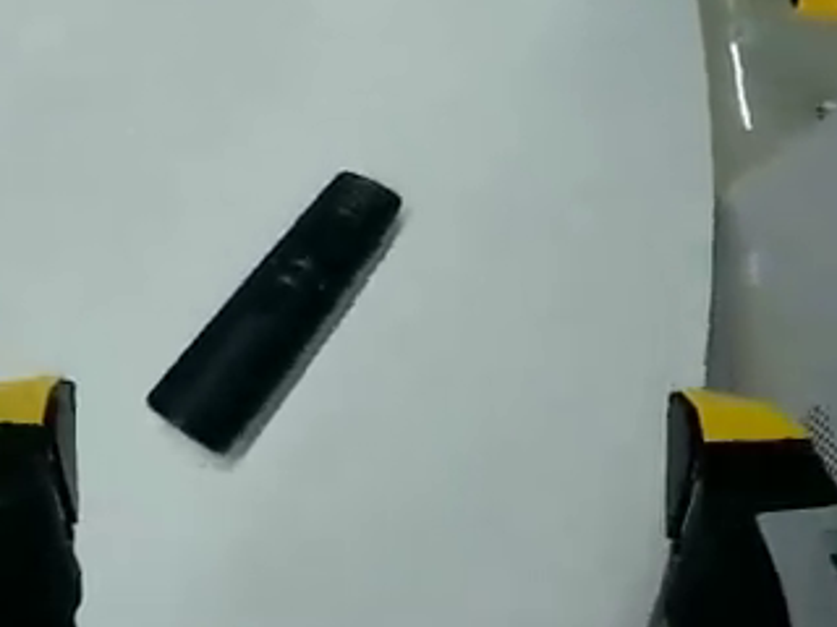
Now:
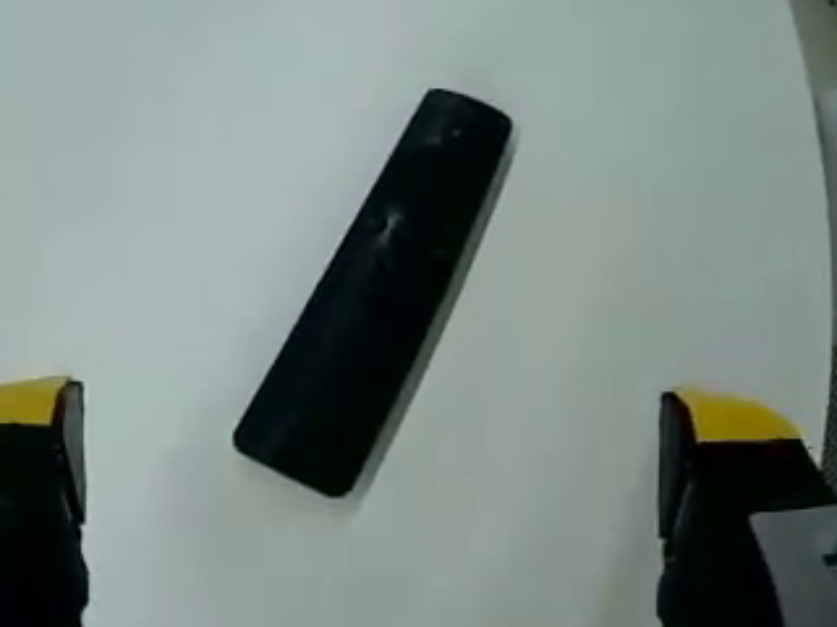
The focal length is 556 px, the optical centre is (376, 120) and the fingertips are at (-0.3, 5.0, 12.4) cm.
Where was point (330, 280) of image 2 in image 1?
[238, 300]
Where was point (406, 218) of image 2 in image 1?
[304, 262]
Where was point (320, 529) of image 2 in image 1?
[206, 480]
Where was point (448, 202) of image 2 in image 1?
[340, 254]
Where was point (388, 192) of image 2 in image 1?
[294, 242]
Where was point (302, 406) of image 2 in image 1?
[210, 382]
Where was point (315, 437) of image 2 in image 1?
[216, 406]
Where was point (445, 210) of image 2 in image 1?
[337, 260]
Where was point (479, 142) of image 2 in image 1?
[372, 213]
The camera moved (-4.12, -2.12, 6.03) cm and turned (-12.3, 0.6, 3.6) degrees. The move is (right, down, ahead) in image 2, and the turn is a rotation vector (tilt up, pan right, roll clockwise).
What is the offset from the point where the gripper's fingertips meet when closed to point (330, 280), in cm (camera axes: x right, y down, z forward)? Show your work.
Match in image 1: (238, 300)
Lens distortion: small
With the camera's turn undone = (238, 300) rotated by (12.3, -0.6, -3.6) degrees = (246, 183)
Parallax in y = 183 - 280 = -97 px
Pixels from centre = 183 - 120 = 63 px
Depth = (focal length * move down - pixels from centre * move ahead) / parallax = (556 * (-2.12) - 63 * 6.03) / (-97) = (-1178.72 - 379.89) / (-97) = -1558.61 / (-97) = 16.1 cm
Right of the camera: about -1.4 cm
Down from the camera: about 4.8 cm
From the fingertips = (right, down, depth) - fingertips = (-1.4, 4.8, 16.1) - (-0.3, 5.0, 12.4) = (-1.1, -0.2, 3.7) cm
Between the fingers? no
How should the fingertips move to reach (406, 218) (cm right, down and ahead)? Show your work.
Match in image 1: (304, 262)
Lens distortion: small
With the camera's turn undone = (304, 262) rotated by (12.3, -0.6, -3.6) degrees = (306, 144)
Parallax in x = 306 - 406 = -100 px
Pixels from centre = 306 - 376 = -70 px
Depth = (focal length * move right - pixels from centre * move ahead) / parallax = (556 * (-4.12) - (-70) * 6.03) / (-100) = (-2290.72 - (-422.1)) / (-100) = -1868.62 / (-100) = 18.7 cm
Right of the camera = (x - centre x) * depth / focal length = (406 - 376) * 18.7 / 556 = 1.0 cm
Down from the camera = (y - centre y) * depth / focal length = (218 - 120) * 18.7 / 556 = 3.3 cm
From the fingertips = (right, down, depth) - fingertips = (1.0, 3.3, 18.7) - (-0.3, 5.0, 12.4) = (1.3, -1.7, 6.3) cm
Between the fingers? no
